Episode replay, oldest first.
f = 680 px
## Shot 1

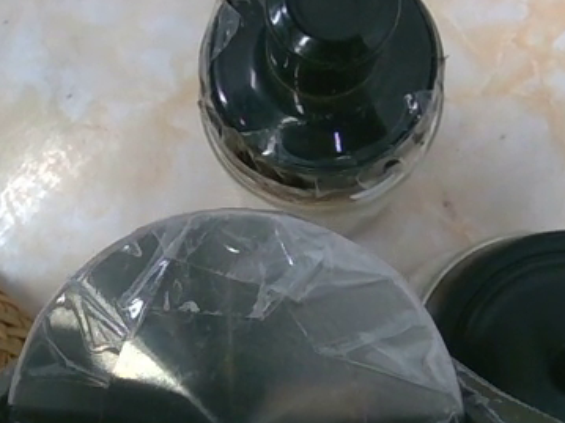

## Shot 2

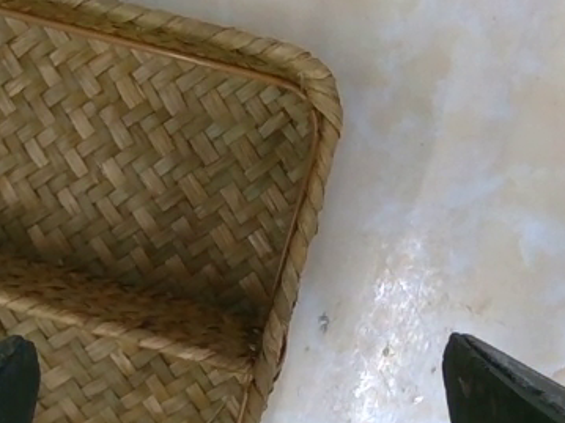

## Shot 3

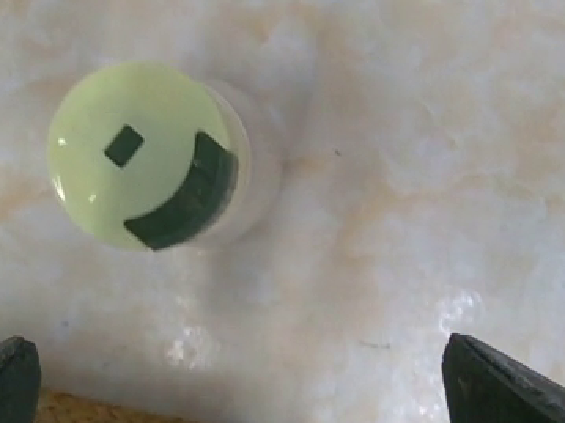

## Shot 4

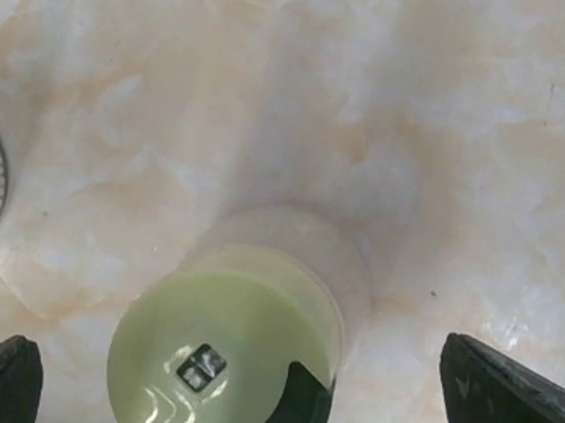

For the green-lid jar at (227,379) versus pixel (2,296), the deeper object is pixel (2,296).
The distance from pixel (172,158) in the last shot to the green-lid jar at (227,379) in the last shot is 12.4 cm.
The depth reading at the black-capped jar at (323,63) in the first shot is 13.0 cm.
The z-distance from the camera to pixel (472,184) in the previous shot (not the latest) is 27.1 cm.
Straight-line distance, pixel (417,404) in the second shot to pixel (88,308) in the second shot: 13.0 cm.
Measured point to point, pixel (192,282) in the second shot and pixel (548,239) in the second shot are 13.1 cm apart.
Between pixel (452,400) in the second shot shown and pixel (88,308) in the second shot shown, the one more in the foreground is pixel (452,400) in the second shot shown.
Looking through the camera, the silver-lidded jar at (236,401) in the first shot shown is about 9.5 cm away.
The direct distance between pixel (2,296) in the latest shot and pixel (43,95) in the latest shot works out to 7.8 cm.
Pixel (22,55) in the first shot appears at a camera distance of 28.0 cm.
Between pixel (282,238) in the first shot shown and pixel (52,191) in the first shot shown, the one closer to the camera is pixel (282,238) in the first shot shown.
